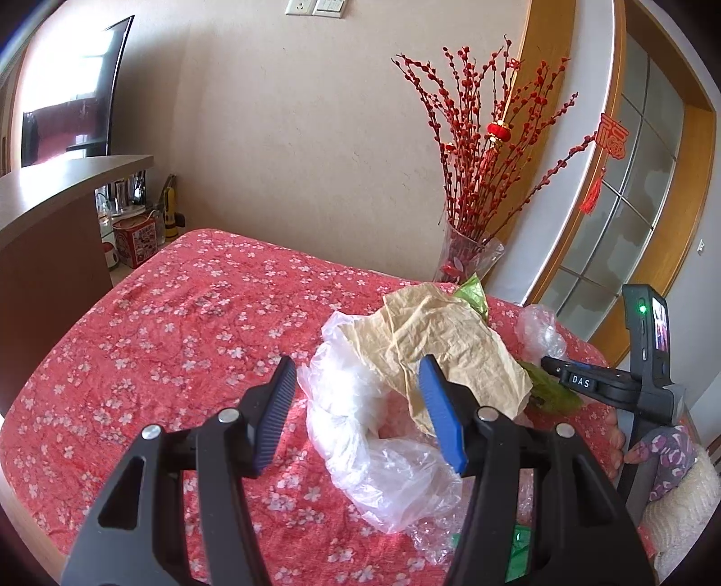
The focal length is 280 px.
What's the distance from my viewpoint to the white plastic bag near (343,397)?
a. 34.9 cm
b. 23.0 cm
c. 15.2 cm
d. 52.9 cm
c.
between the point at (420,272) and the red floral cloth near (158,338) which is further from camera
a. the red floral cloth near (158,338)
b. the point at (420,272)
b.
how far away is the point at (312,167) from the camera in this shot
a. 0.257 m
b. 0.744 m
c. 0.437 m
b.
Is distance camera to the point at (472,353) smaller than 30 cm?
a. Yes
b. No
a.
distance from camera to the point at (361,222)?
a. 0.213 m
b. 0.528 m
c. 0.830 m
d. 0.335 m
c.
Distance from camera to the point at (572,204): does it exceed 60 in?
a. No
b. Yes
a.
